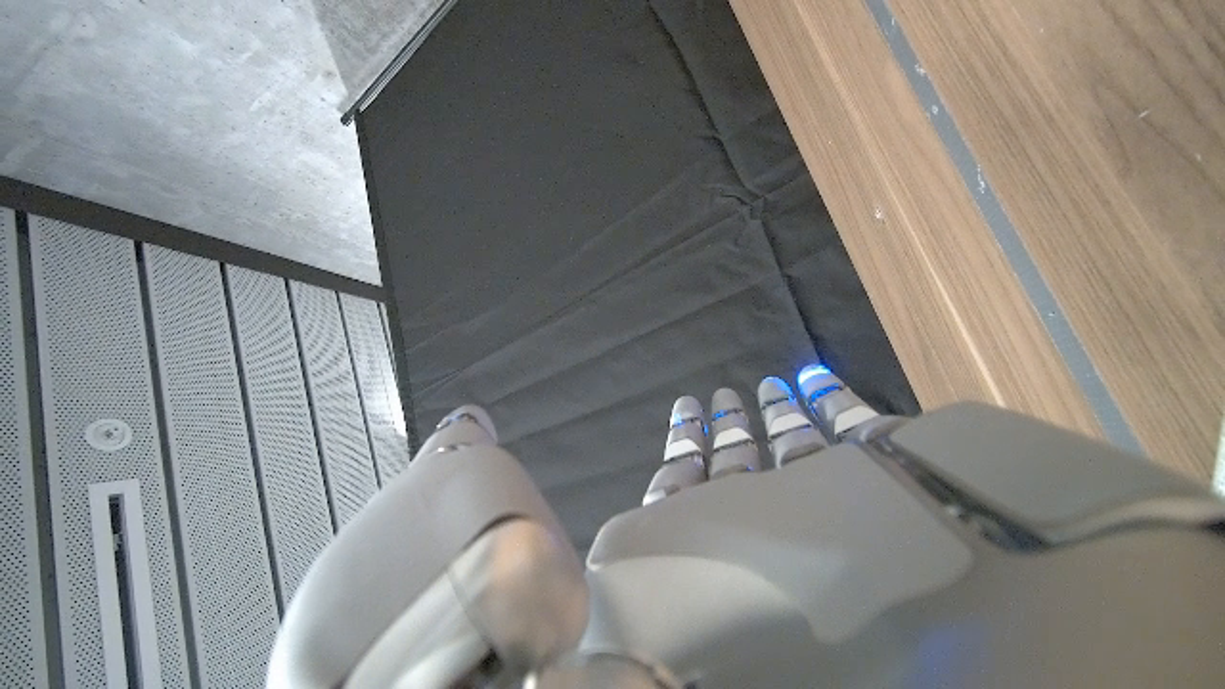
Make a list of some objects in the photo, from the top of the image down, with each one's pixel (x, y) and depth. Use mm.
1. black fabric curtain: [590, 217]; 767 mm
2. wooden panel: [950, 305]; 327 mm

